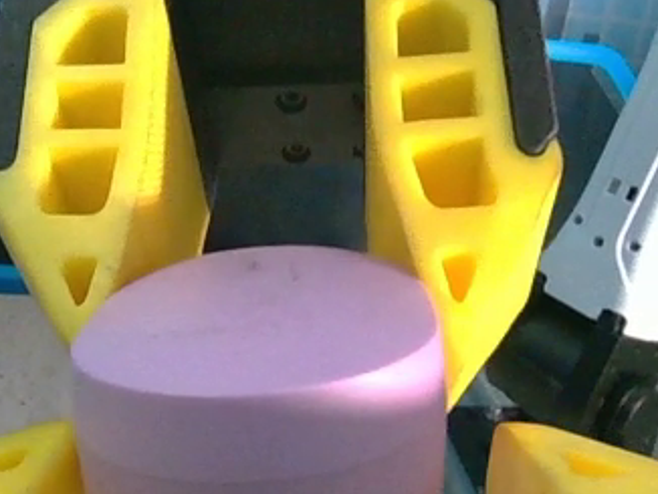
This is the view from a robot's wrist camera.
For this image, determine the depth of the spot at (644, 77). Round it.
Answer: 0.41 m
I'd like to know the distance between the spot at (253, 188) and the spot at (495, 107). Round it.
Answer: 0.60 m
Which one is deeper in the image, the spot at (253, 188) or the spot at (170, 357)?
Answer: The spot at (253, 188)
Please determine how far apart the spot at (418, 7) and the spot at (644, 77) are. Round it.
Answer: 0.33 m
i need the depth for the spot at (495, 107)
Round it.
Answer: 0.11 m
What's the z-distance of the spot at (459, 325) from the camera? Round it.
Answer: 0.10 m
Estimate how far from the lens the spot at (453, 228) is. Round it.
Answer: 0.11 m
Please report the distance between the lens and the spot at (418, 7). Round it.
Answer: 0.12 m
